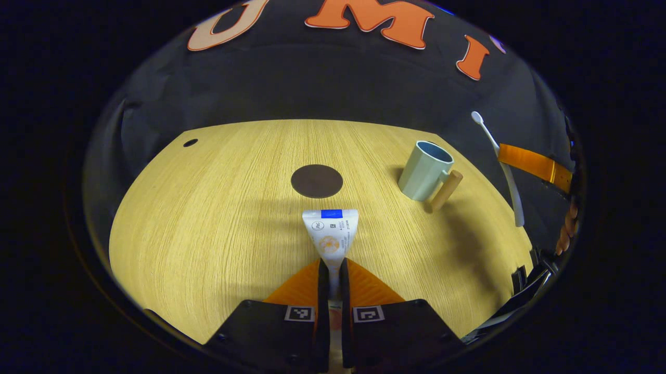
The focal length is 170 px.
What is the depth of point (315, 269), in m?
0.122
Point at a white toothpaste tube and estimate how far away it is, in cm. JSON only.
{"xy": [331, 235], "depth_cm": 13.2}
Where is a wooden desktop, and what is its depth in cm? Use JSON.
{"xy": [208, 218], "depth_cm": 20.5}
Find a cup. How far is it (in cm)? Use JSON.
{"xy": [424, 172], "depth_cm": 24.8}
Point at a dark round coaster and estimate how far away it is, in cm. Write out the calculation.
Pixel: (316, 181)
Edges: (291, 181), (343, 181)
Size in pixels = 343 - 291 = 52 px
Real size ≈ 9.4 cm
Depth = focal length * real size / size in pixels = 170 * 9.4 / 52 = 30.7 cm
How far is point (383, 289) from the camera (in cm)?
8.8
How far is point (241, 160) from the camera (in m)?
0.326
